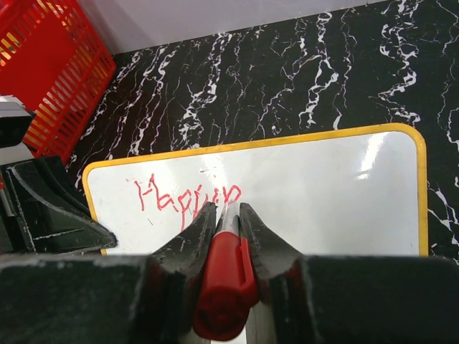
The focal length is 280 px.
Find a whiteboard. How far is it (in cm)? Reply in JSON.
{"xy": [338, 191], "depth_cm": 21.7}
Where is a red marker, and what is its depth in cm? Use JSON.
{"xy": [228, 295], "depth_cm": 6.4}
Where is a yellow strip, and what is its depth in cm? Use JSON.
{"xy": [391, 127], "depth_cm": 19.9}
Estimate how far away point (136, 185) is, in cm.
26.3
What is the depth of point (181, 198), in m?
0.253
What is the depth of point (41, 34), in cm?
49.7
